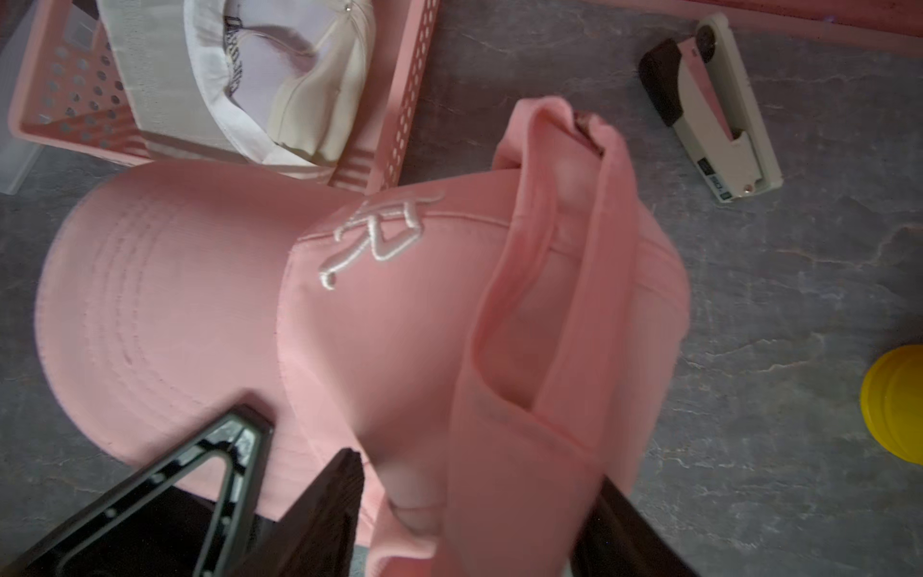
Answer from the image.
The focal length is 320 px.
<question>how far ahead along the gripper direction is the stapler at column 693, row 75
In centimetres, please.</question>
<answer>26.6cm</answer>
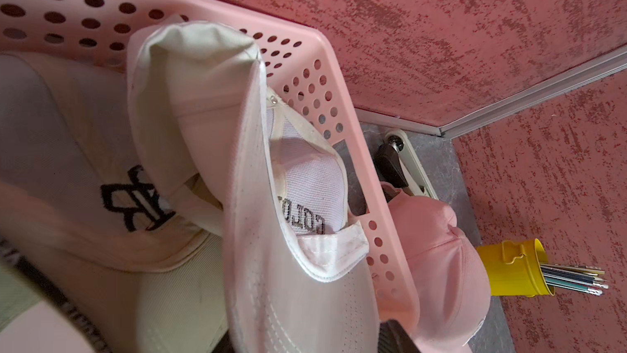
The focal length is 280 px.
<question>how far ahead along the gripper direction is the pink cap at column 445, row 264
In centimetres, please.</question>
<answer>15.0cm</answer>
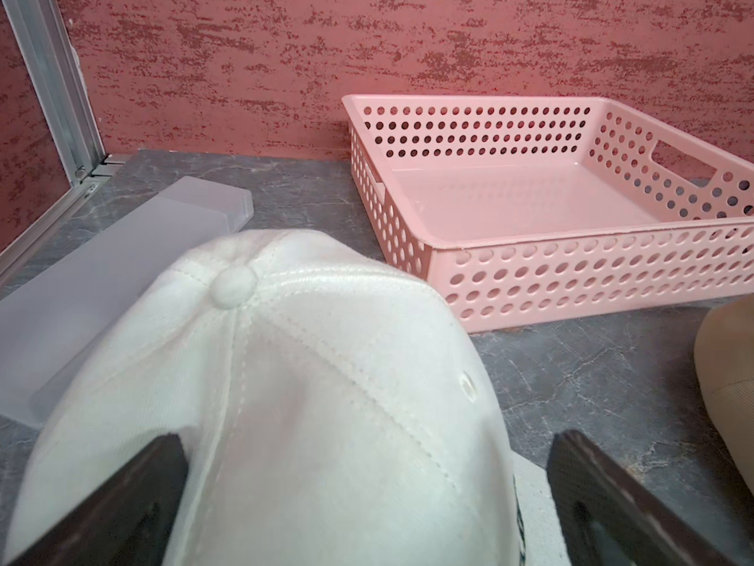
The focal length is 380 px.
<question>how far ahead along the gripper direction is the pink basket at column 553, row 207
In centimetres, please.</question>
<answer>31.6cm</answer>
